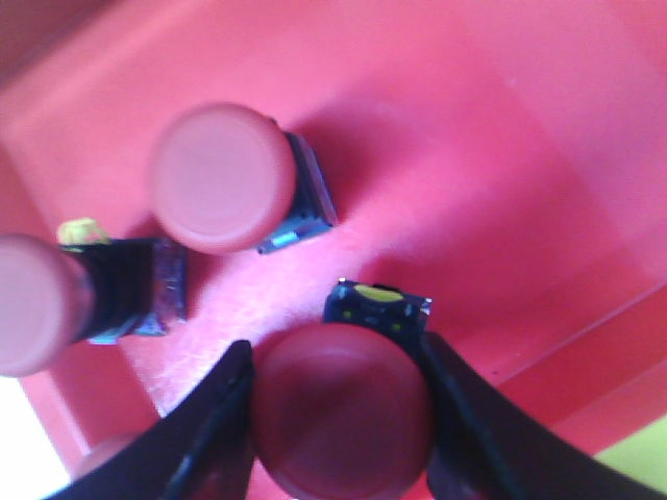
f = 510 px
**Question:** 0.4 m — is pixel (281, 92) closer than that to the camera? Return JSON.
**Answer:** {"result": true}

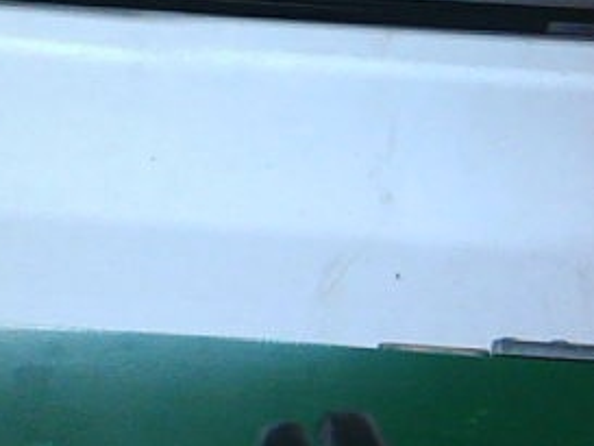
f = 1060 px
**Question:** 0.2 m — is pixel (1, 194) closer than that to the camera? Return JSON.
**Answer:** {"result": false}

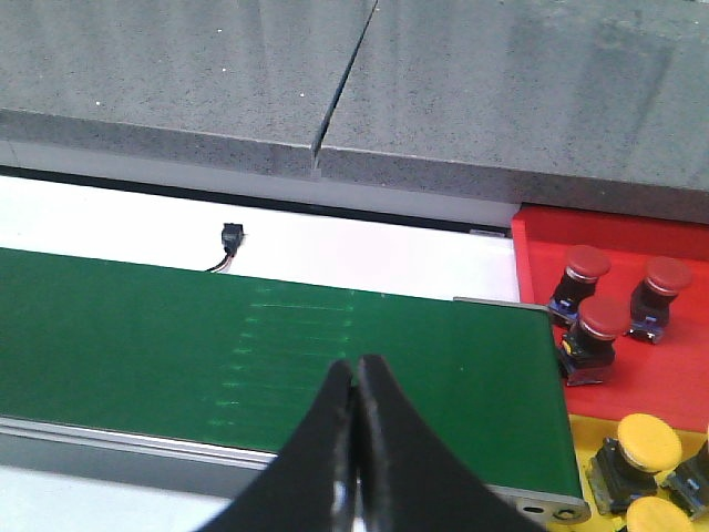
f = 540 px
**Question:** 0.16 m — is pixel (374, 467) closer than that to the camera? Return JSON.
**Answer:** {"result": true}

